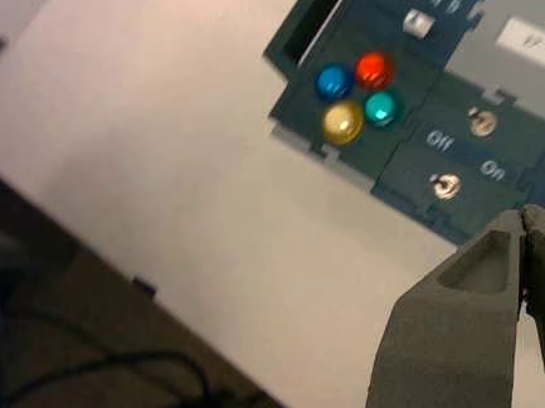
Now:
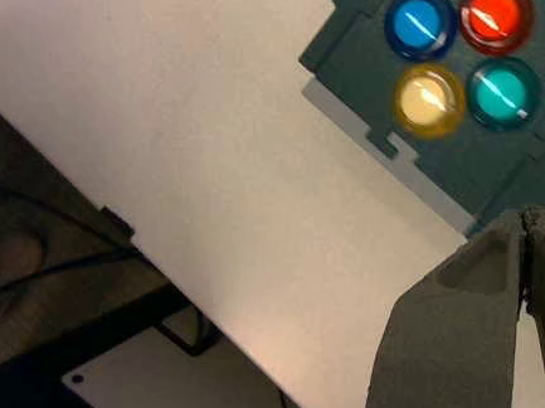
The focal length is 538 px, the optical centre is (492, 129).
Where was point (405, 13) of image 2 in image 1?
[324, 78]
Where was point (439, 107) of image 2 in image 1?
[348, 123]
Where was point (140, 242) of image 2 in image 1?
[160, 297]
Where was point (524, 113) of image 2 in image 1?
[395, 116]
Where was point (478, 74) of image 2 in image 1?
[369, 101]
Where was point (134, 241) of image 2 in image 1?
[156, 299]
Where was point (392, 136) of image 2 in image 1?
[323, 146]
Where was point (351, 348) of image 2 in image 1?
[320, 342]
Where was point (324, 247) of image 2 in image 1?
[295, 268]
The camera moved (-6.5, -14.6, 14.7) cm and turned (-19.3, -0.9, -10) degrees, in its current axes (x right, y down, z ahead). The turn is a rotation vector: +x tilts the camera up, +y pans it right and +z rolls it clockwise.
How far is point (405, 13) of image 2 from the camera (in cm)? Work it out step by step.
Match in image 1: (324, 78)
Lens distortion: small
Corrected for the turn = (324, 78) rotated by (19.3, 0.9, 10) degrees = (346, -149)
Disparity in y = -149 - 13 = -162 px
Pixels from centre = -149 - 129 = -278 px
Depth = (focal length × move down - pixels from centre × move ahead) / disparity = (538 × (-14.6) - (-278) × 14.7) / (-162) = (-7854.8 - (-4086.6)) / (-162) = -3768.2 / (-162) = 23.3 cm
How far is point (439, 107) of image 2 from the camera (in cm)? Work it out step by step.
Match in image 1: (348, 123)
Lens distortion: small
Corrected for the turn = (348, 123) rotated by (19.3, 0.9, 10) degrees = (367, -92)
Disparity in y = -92 - 107 = -199 px
Pixels from centre = -92 - 129 = -221 px
Depth = (focal length × move down - pixels from centre × move ahead) / disparity = (538 × (-14.6) - (-221) × 14.7) / (-199) = (-7854.8 - (-3248.7)) / (-199) = -4606.1 / (-199) = 23.1 cm
